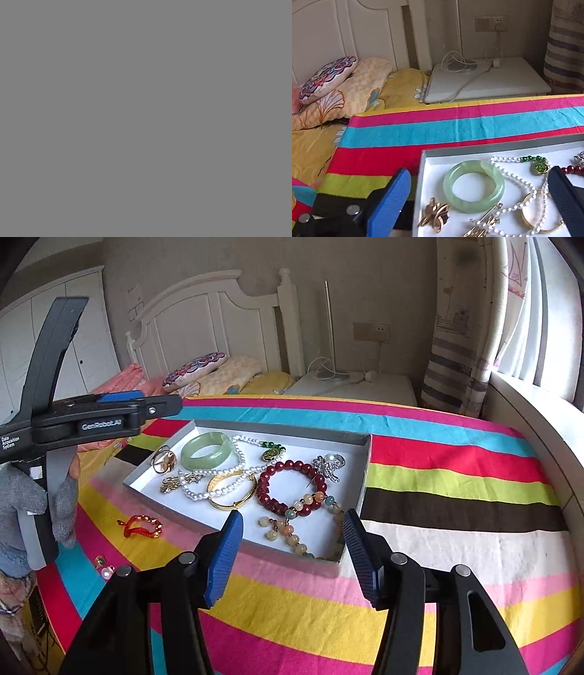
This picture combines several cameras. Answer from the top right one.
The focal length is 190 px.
**Question:** Please determine how far apart the shallow white cardboard tray @ [429, 229] and the spot at pixel [515, 191] are. Use cm.
**Answer:** Straight line: 12.0 cm.

**Question:** Please determine how far apart the spot at pixel [440, 236] and the spot at pixel [502, 50] are. Use cm.
**Answer:** Straight line: 102.9 cm.

**Question:** Please determine how far apart the spot at pixel [419, 152] and the spot at pixel [562, 141] are. Use cm.
**Answer:** Straight line: 23.2 cm.

**Question:** Please determine how far apart the spot at pixel [538, 234] and the spot at pixel [505, 219] are. Use cm.
**Answer:** Straight line: 4.3 cm.

**Question:** Please tell me the depth of the shallow white cardboard tray @ [429, 229] as seen from the camera. Use cm.
**Answer:** 20.4 cm from the camera.

**Question:** Say the depth of the spot at pixel [515, 191]. Use cm.
**Answer:** 22.6 cm or so.

**Question:** Answer this for the image: the spot at pixel [505, 219] closer to the camera than the spot at pixel [502, 50]?
**Answer:** yes

